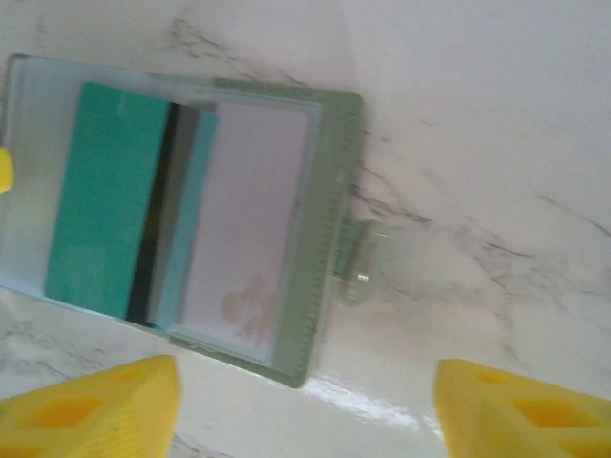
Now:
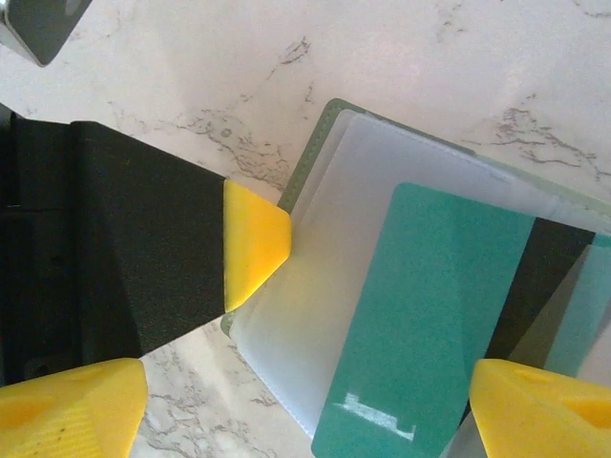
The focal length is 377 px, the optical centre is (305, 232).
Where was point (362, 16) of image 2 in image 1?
out of view
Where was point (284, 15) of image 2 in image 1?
out of view
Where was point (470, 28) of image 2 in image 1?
out of view
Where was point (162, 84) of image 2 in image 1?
out of view
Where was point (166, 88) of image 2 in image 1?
out of view
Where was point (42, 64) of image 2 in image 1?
out of view
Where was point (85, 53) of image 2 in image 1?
out of view
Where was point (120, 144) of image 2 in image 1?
moved
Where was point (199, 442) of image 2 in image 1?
out of view
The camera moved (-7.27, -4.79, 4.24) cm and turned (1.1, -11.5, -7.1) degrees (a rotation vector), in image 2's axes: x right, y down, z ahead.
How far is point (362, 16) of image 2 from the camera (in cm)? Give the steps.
Match in image 1: out of view, so can't triangulate
Estimated depth ≈ 13.7 cm
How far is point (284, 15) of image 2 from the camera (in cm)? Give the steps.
Match in image 1: out of view, so can't triangulate
Estimated depth ≈ 15.3 cm
